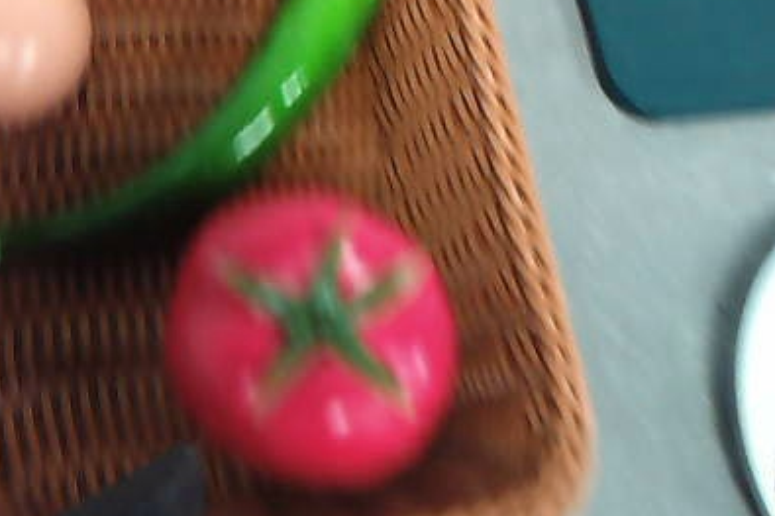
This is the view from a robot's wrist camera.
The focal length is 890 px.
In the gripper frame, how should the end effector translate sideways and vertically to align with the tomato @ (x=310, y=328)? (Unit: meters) left 0.048 m, down 0.027 m
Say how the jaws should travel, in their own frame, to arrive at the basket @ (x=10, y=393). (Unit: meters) left 0.144 m, down 0.061 m, forward 0.129 m
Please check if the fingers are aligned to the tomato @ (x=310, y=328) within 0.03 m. no
